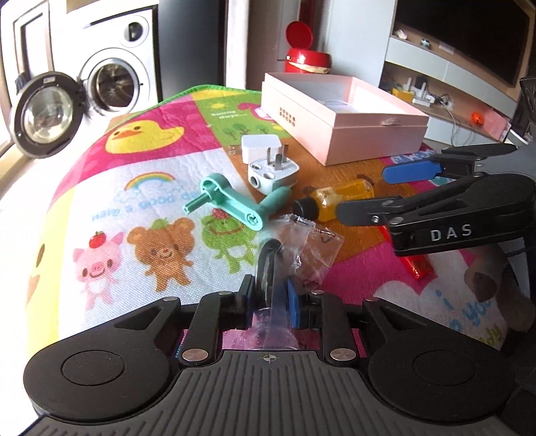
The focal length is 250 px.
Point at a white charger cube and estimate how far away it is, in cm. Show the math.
Position in the image: (255, 146)
Edge pixels: (241, 149), (282, 148)
Size in the image = sqrt((282 - 241)^2 + (149 - 148)^2) = 41 px
Actual size: about 4.5 cm
Depth = focal length * actual size / size in the image = 250 * 4.5 / 41 = 27.4 cm
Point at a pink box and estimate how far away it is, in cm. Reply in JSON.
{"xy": [365, 123], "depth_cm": 26.7}
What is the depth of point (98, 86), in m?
1.094
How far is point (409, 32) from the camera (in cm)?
125.5
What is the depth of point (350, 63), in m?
1.422
